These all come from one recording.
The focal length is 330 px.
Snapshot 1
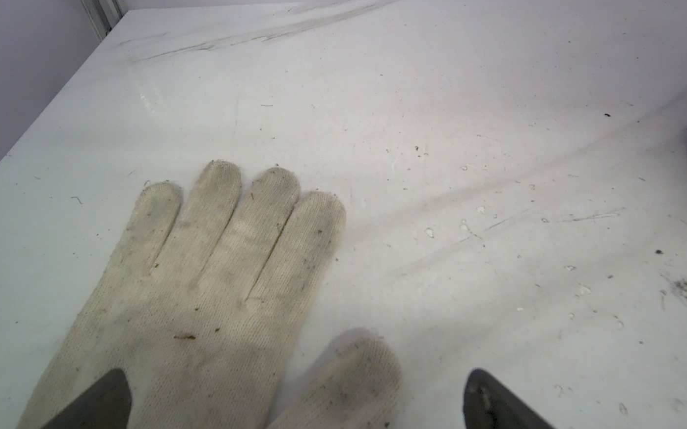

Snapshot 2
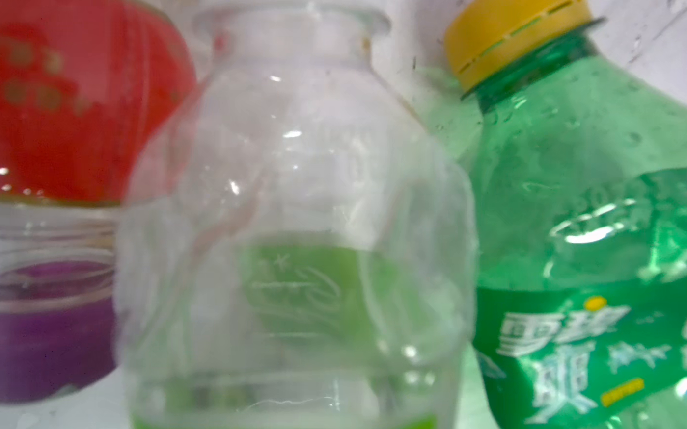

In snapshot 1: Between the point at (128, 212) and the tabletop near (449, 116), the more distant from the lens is the tabletop near (449, 116).
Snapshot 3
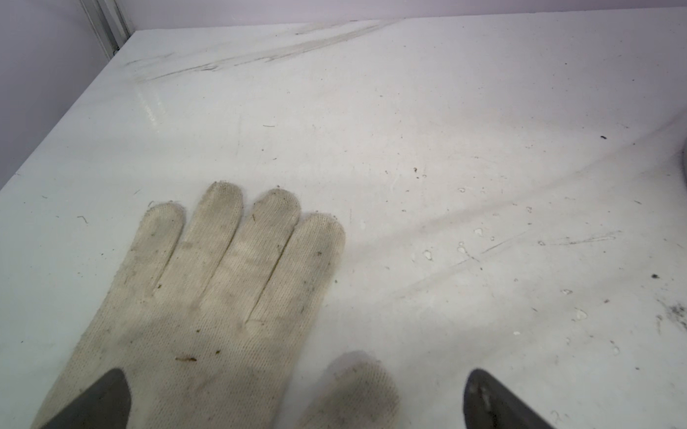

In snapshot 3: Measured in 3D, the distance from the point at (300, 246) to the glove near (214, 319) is 0.06 meters.
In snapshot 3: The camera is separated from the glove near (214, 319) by 0.16 meters.
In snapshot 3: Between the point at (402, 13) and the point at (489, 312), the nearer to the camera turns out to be the point at (489, 312).
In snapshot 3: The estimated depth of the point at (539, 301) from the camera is 0.18 meters.
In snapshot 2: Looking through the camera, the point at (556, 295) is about 0.07 meters away.
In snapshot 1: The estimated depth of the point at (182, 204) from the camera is 0.19 meters.
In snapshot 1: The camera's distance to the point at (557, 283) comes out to 0.17 meters.
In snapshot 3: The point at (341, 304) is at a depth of 0.17 meters.
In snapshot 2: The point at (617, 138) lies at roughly 0.08 meters from the camera.
